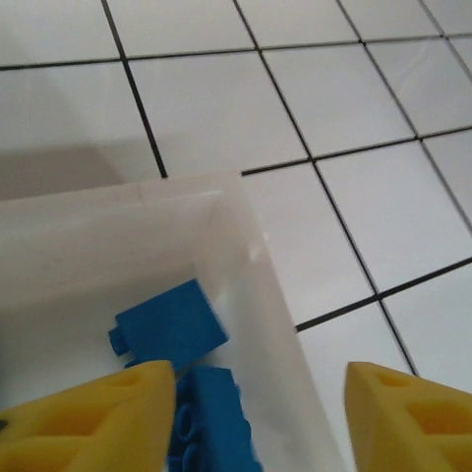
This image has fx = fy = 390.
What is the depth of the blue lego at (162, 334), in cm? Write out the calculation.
Real size: about 3.8 cm
Endpoints: (130, 351), (211, 310)
Apparent size = sqrt((211 - 130)^2 + (351 - 310)^2) = 91 px
Distance = focal length * real size / apparent size = 390 * 3.8 / 91 = 16.3 cm
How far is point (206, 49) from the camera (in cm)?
27.8
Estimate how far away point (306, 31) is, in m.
0.315
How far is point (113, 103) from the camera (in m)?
0.239
